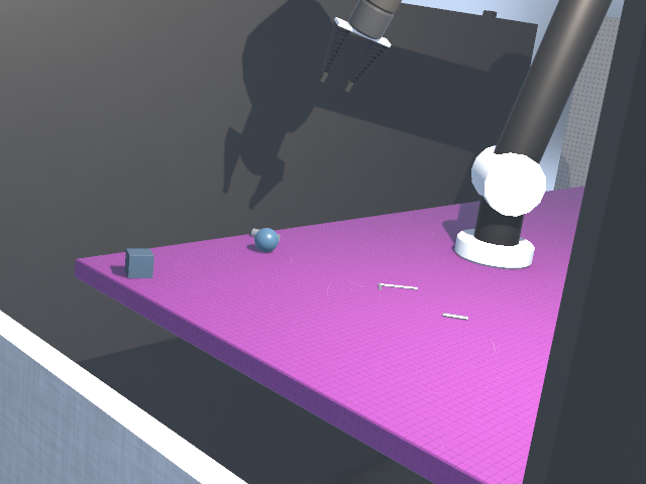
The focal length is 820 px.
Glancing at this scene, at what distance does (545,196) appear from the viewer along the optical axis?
7.006ft

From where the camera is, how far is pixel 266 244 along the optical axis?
52.40 inches

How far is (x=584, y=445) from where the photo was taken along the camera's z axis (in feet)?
2.402

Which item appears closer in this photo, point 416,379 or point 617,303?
point 617,303

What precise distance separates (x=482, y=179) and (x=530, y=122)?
12.5 cm

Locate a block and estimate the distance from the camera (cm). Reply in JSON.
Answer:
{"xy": [139, 263], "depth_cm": 115.1}

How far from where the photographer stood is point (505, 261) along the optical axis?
4.652ft

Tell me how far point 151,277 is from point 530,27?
5.580 feet

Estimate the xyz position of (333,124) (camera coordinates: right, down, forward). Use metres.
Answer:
(0.025, -0.280, 1.942)

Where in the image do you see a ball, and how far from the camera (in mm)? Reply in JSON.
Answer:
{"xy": [266, 240], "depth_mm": 1330}

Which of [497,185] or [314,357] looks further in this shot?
[497,185]

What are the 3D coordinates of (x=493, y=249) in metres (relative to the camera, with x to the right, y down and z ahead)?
(0.297, 0.013, 1.416)

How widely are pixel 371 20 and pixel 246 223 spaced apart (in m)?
0.656

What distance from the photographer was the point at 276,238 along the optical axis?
4.391 feet

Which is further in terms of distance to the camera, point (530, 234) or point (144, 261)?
point (530, 234)

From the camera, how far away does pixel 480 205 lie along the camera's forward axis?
4.773ft

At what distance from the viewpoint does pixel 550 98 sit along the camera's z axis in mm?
1370

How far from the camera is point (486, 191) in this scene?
54.90 inches

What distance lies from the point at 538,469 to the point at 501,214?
78.5 cm
